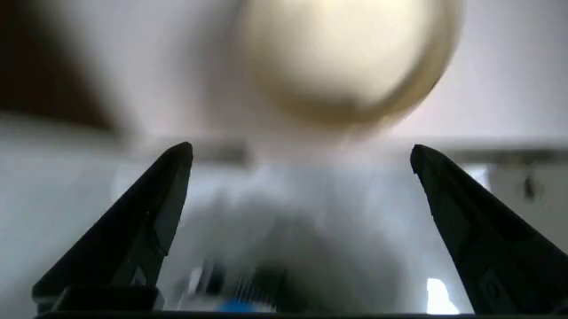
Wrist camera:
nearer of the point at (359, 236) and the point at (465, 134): The point at (465, 134).
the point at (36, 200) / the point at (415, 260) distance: 74.9 centimeters.
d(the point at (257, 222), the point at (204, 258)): 15.9 centimeters.
